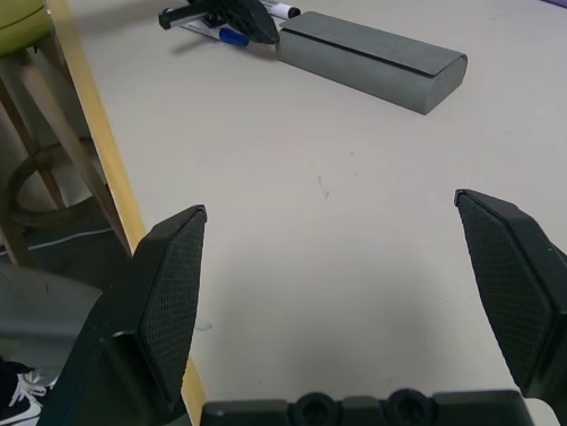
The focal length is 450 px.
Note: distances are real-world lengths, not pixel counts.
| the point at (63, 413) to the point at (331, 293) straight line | 17.1 cm |
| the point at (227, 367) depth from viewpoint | 20.7 cm |
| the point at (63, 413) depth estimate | 6.8 cm |
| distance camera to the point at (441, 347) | 20.2 cm |
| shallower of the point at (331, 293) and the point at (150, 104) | the point at (331, 293) |
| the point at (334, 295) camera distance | 22.8 cm |
